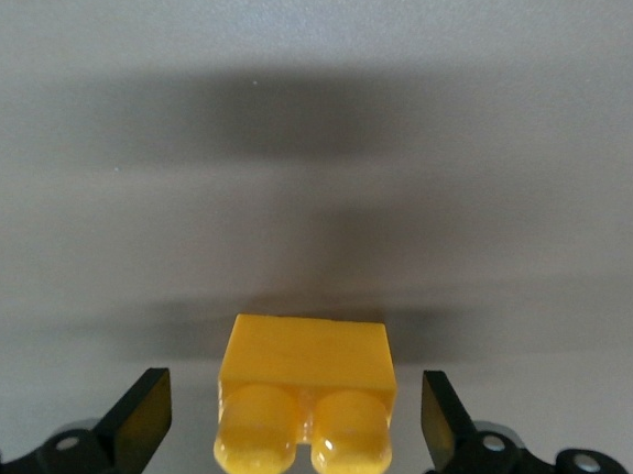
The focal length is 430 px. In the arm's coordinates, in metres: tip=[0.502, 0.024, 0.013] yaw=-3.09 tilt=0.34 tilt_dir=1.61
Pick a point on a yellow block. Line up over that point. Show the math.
Yellow block: at (305, 395)
Where the gripper would land: (298, 379)
Offset right in the picture ≈ 0.003 m
Offset up in the picture ≈ 0.009 m, ignoring height (the point only appears below the landing spot because of the viewpoint)
Picture right, in the arm's axes = (cos(yaw), sin(yaw)) = (cos(-3.09), sin(-3.09)) = (-0.999, -0.052)
Picture up, in the arm's axes = (-sin(yaw), cos(yaw)) = (0.052, -0.999)
Move = offset right × picture right + offset up × picture up = 0.003 × (-0.999, -0.052) + 0.009 × (0.052, -0.999) = (-0.003, -0.009) m
New position = tip + move = (0.502, 0.024) + (-0.003, -0.009) = (0.499, 0.015) m
Distance to move = √((-0.003)² + (-0.009)²) = 0.009 m
Lined up to begin with (within 0.02 m)? 0.009 < 0.02, so yes
